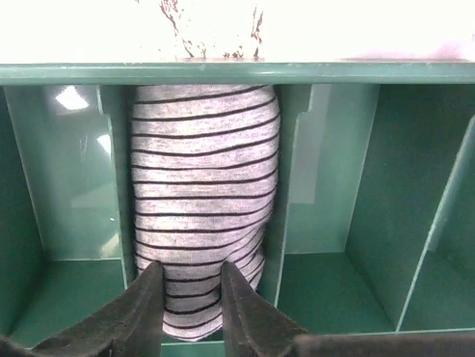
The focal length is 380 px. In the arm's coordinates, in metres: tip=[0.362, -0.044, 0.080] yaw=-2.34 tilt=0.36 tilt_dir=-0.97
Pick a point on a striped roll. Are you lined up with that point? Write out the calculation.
Striped roll: at (205, 140)
Spot straight below the gripper: (194, 270)
Offset right in the image ≈ 0.006 m
Offset up in the image ≈ 0.052 m
Image right, in the arm's axes = (cos(yaw), sin(yaw)) = (cos(-2.34), sin(-2.34)) = (-0.696, -0.718)
Image up, in the arm's axes = (-sin(yaw), cos(yaw)) = (0.718, -0.696)
Move = offset right × image right + offset up × image up = 0.006 × (-0.696, -0.718) + 0.052 × (0.718, -0.696) = (0.033, -0.040) m
New position = tip + move = (0.362, -0.044) + (0.033, -0.040) = (0.395, -0.084) m
Length of the move = √(0.033² + (-0.040)²) = 0.052 m
Lined up (within 0.02 m)? 0.052 ≥ 0.02, so no
